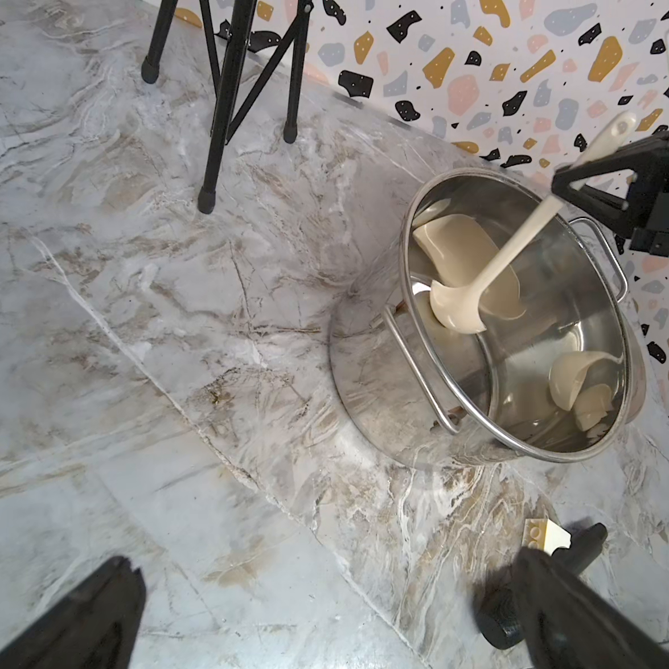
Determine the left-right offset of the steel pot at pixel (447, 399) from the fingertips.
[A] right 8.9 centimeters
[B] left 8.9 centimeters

A

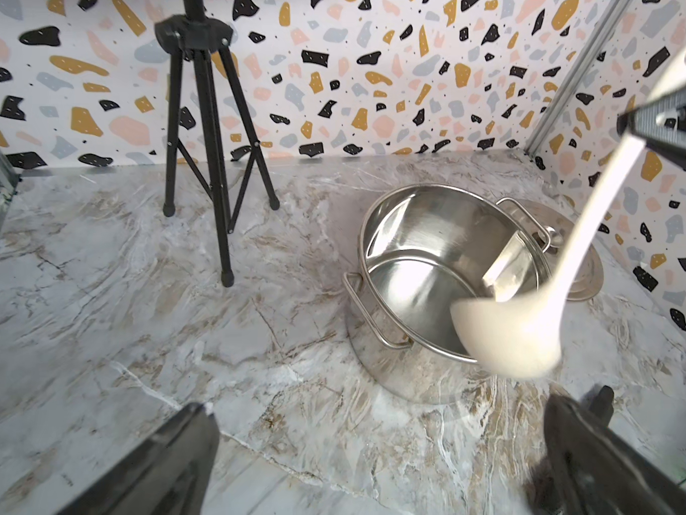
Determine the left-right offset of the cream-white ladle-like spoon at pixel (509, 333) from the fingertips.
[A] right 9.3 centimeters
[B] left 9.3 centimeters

A

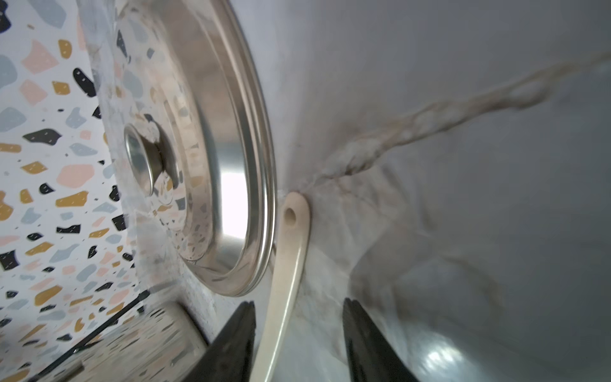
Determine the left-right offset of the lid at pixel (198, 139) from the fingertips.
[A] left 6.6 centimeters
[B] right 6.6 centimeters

A

